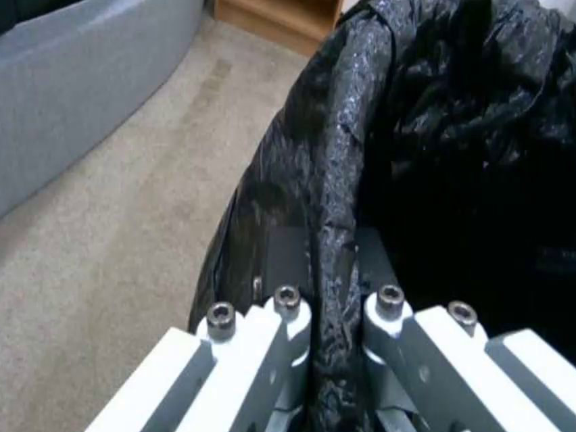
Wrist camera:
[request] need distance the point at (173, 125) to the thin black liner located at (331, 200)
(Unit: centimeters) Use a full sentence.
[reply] The 3D distance between the point at (173, 125) and the thin black liner located at (331, 200) comes to 68.5cm.
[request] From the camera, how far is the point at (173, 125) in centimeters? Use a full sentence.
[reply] The point at (173, 125) sits 72.1cm from the camera.
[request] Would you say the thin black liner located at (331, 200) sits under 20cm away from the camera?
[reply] Yes
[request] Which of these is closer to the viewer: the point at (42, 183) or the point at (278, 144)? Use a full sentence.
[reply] In the depth comparison of the point at (42, 183) and the point at (278, 144), the closer one is the point at (278, 144).
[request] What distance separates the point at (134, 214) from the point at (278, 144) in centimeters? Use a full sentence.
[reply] The vector from the point at (134, 214) to the point at (278, 144) has a length of 49.5cm.
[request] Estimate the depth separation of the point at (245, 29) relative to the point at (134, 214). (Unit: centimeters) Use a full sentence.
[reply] Taking the point at (134, 214) as the reference, the point at (245, 29) is farther away by 52.8cm.
